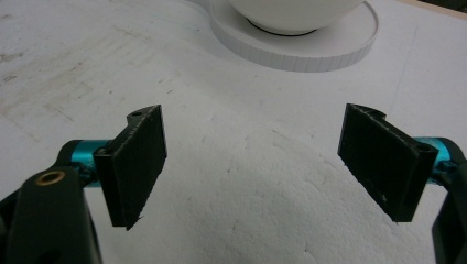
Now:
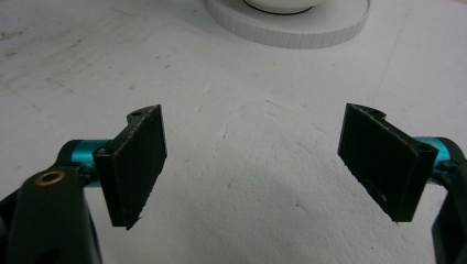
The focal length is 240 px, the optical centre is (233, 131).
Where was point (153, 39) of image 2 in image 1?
[156, 61]
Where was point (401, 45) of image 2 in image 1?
[410, 68]
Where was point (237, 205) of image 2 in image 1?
[242, 250]
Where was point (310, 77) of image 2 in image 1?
[317, 104]
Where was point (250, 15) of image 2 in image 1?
[255, 37]
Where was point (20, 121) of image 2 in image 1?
[16, 153]
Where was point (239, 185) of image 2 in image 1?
[245, 227]
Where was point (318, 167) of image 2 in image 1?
[328, 207]
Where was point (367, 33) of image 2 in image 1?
[375, 55]
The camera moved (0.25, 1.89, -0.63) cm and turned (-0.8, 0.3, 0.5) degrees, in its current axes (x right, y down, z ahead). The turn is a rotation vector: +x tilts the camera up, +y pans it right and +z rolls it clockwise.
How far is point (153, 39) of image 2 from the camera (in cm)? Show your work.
Match in image 1: (156, 61)
Lens distortion: small
Without the rotation = (156, 61) rotated by (0.8, -0.3, -0.5) degrees = (154, 58)
Parallax in y = 58 - 39 = 19 px
Pixels from centre = 58 - 131 = -73 px
Depth = (focal length * move down - pixels from centre * move ahead) / parallax = (240 * 1.89 - (-73) * (-0.63)) / 19 = (453.6 - 45.99) / 19 = 407.61 / 19 = 21.5 cm
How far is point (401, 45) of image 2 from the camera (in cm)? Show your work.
Match in image 1: (410, 68)
Lens distortion: small
Without the rotation = (410, 68) rotated by (0.8, -0.3, -0.5) degrees = (408, 63)
Parallax in y = 63 - 45 = 18 px
Pixels from centre = 63 - 131 = -68 px
Depth = (focal length * move down - pixels from centre * move ahead) / parallax = (240 * 1.89 - (-68) * (-0.63)) / 18 = (453.6 - 42.84) / 18 = 410.76 / 18 = 22.8 cm
